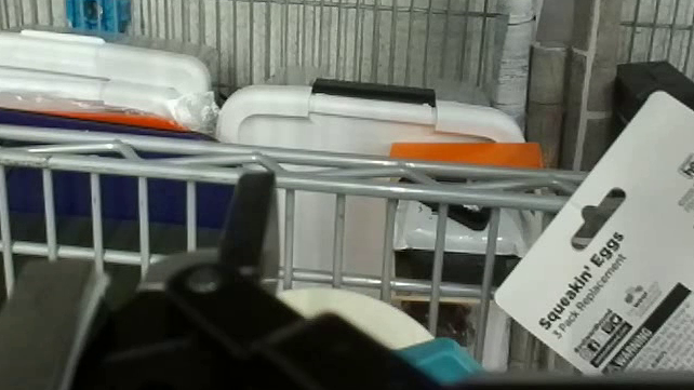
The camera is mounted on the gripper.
| lens-to-white card located at (668, 247) distance (cm) | 28.0 |
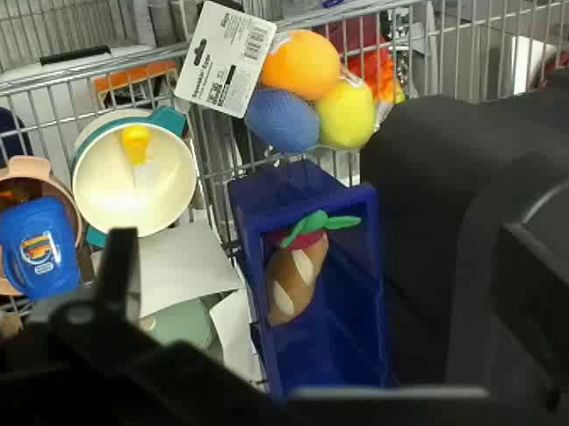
| lens-to-bread-like toy located at (294, 280) distance (cm) | 68.8 |
